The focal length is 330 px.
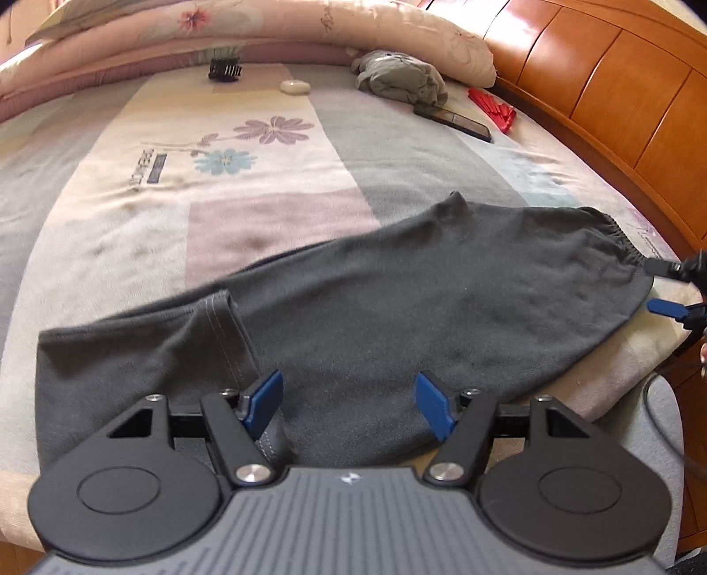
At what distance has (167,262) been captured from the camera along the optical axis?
229mm

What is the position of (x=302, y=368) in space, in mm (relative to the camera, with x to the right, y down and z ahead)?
(-27, 40, 186)

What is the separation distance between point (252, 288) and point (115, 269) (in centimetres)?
12.3

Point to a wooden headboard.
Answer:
(619,89)

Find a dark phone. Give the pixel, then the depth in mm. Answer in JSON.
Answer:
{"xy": [459, 121], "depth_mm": 555}

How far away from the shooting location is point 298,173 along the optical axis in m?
0.338

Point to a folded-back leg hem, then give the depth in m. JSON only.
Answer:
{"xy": [220, 322], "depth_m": 0.176}

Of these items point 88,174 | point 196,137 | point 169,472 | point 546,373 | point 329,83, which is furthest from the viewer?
point 329,83

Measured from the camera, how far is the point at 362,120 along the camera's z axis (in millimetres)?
467

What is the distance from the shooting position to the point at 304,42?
0.644 metres

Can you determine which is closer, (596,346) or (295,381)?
(295,381)

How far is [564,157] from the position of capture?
2.018ft

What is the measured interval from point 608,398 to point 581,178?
21.33 inches

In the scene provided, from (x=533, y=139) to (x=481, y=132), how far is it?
21.5cm

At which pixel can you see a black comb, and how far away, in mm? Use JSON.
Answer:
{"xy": [225, 68], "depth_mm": 524}

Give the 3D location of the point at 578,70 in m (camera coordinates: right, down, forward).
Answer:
(0.671, -0.668, 0.611)

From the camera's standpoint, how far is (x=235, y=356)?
176 millimetres

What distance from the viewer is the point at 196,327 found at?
0.174m

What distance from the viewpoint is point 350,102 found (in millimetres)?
517

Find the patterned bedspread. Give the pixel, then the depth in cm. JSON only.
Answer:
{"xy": [220, 186], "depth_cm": 30.3}

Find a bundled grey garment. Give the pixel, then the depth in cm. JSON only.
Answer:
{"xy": [397, 77], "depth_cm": 54.0}

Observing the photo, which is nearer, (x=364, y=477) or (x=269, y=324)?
(x=364, y=477)

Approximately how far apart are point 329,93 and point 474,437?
24.89 inches
